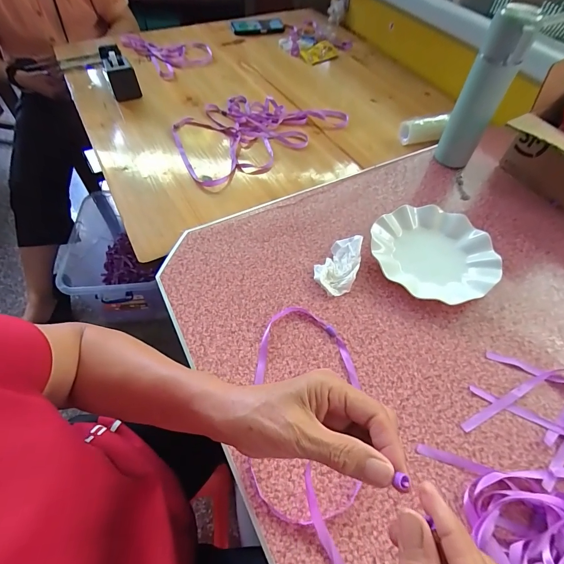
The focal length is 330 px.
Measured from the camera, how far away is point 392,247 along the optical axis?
0.515 metres

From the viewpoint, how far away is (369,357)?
421 mm

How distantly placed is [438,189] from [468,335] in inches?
11.59

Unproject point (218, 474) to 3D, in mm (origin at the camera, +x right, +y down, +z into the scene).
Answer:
(-184, 556, 957)

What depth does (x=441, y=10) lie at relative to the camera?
3.330ft

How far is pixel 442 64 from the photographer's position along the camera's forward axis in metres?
1.206

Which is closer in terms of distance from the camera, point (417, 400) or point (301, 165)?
point (417, 400)

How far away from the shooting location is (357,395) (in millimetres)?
229

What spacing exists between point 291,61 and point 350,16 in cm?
28.2

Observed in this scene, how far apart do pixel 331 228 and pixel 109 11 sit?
1.221 meters

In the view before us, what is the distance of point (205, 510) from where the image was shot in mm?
924

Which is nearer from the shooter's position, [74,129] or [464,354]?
[464,354]

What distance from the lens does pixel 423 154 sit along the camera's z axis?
2.176 feet

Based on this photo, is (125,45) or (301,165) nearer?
(301,165)

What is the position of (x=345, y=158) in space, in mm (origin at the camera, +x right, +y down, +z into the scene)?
(141, -276, 740)

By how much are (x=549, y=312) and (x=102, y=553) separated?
1.892 ft

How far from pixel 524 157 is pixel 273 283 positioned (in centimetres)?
51.5

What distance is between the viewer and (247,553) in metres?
0.470

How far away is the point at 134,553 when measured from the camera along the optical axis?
0.289 metres

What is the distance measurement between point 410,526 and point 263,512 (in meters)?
0.194

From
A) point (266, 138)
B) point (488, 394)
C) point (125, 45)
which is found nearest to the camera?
point (488, 394)

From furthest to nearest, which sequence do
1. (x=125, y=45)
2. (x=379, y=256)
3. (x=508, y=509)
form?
1. (x=125, y=45)
2. (x=379, y=256)
3. (x=508, y=509)

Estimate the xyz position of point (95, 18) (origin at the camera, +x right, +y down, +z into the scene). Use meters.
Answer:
(-0.643, -0.909, 1.166)
